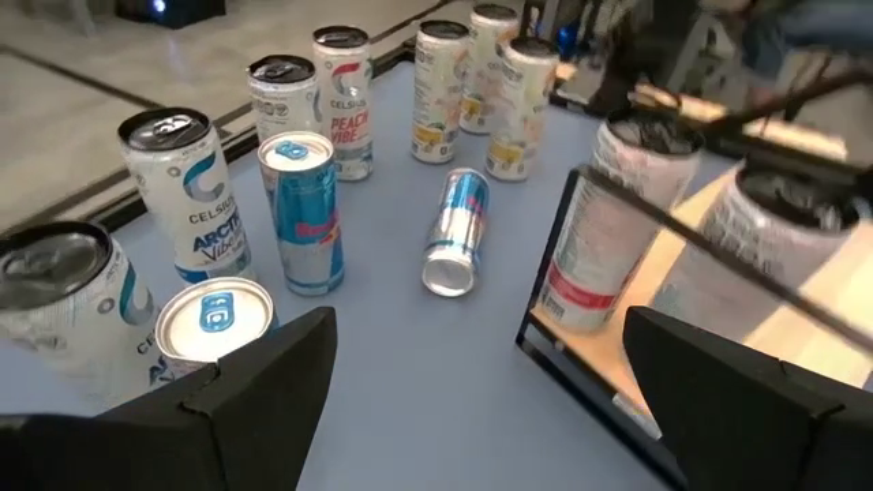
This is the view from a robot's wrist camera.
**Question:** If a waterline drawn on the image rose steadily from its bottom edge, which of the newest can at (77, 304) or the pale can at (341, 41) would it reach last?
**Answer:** the pale can

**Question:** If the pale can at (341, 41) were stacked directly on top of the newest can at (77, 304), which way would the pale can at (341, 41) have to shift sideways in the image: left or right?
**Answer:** left

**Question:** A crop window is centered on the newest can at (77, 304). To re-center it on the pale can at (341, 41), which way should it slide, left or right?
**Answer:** right

